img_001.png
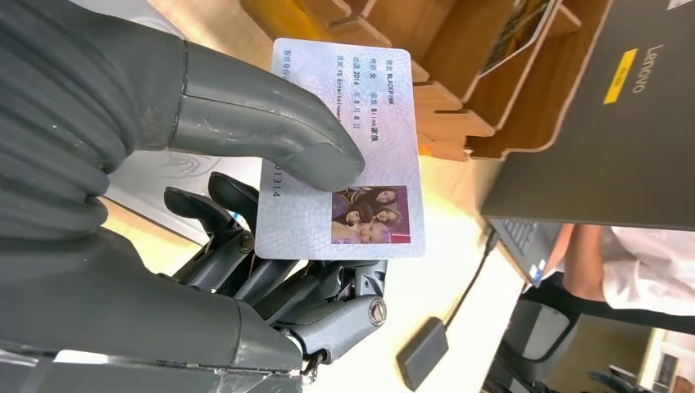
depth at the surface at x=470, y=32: 224 mm
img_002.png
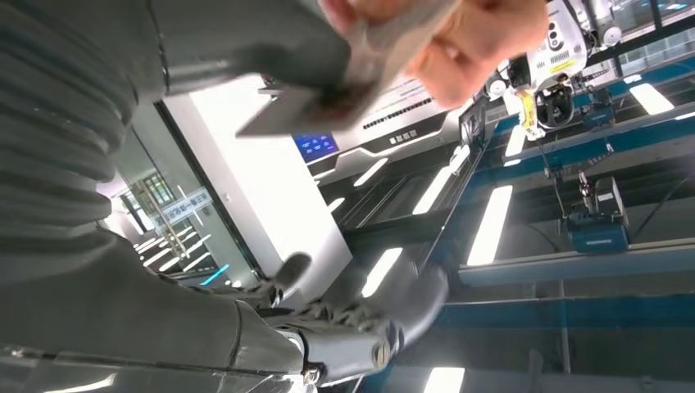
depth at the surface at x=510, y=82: 1663 mm
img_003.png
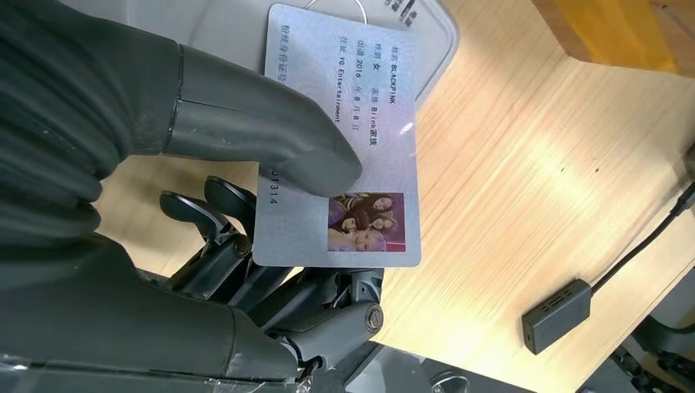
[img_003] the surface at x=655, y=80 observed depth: 280 mm
